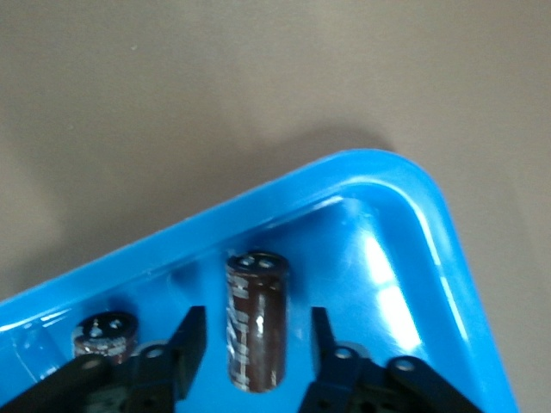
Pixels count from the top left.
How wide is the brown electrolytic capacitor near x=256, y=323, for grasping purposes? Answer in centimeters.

~2.7cm

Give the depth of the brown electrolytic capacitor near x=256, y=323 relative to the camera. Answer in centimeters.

~15.1cm

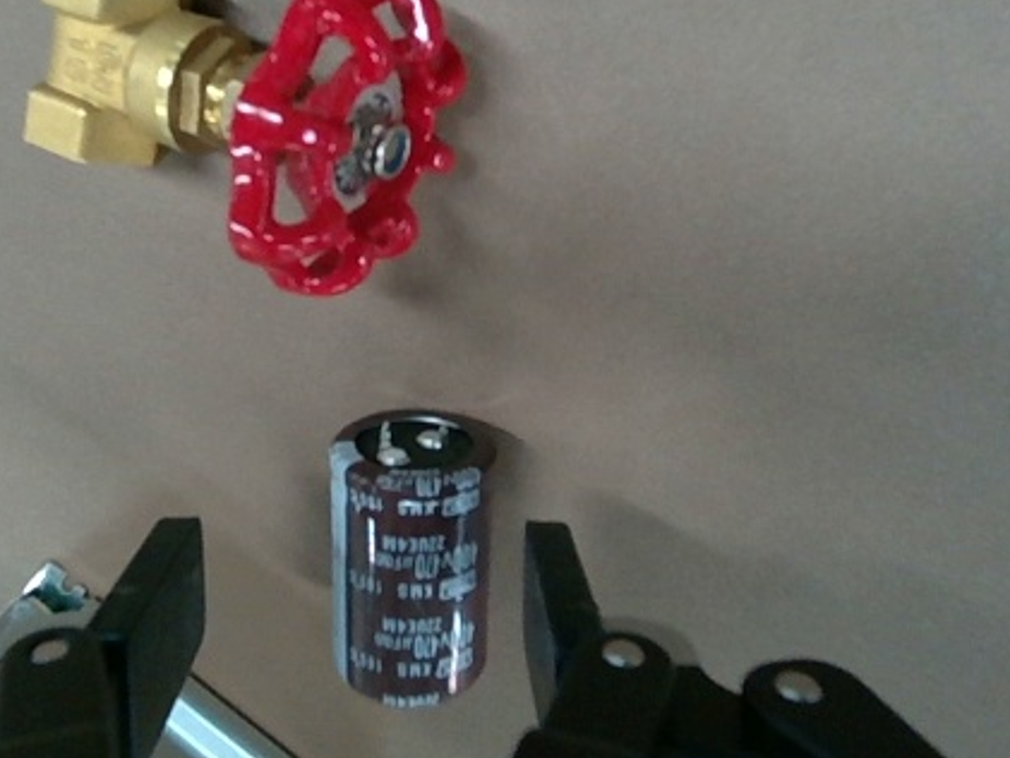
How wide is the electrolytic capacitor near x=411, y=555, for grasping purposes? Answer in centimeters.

~2.8cm

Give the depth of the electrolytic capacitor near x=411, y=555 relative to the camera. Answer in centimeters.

~15.9cm

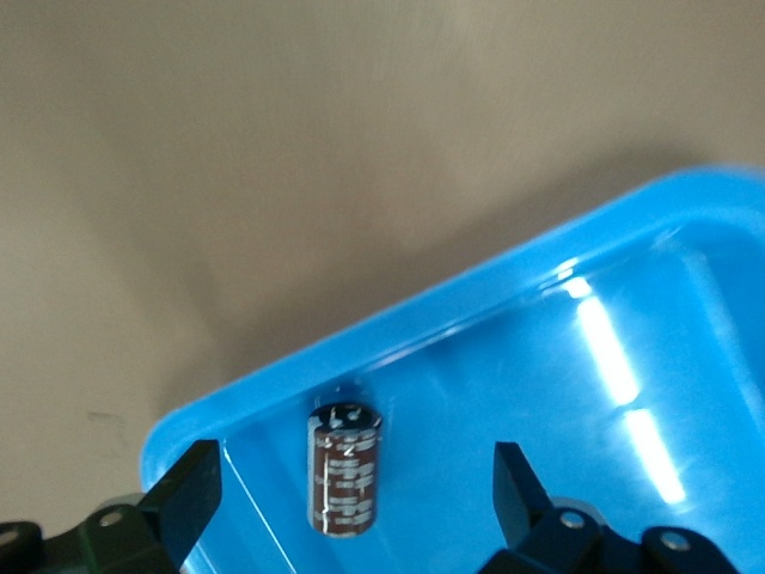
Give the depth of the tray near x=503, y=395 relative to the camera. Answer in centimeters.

~19.0cm

